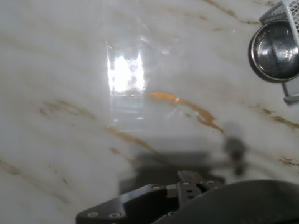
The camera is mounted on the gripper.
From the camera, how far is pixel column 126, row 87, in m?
0.371m
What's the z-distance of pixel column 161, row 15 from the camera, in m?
0.372m
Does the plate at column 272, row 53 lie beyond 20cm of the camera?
yes
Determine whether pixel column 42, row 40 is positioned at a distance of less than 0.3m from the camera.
no
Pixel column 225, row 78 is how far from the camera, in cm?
37.7cm
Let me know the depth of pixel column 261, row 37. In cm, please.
37.4cm
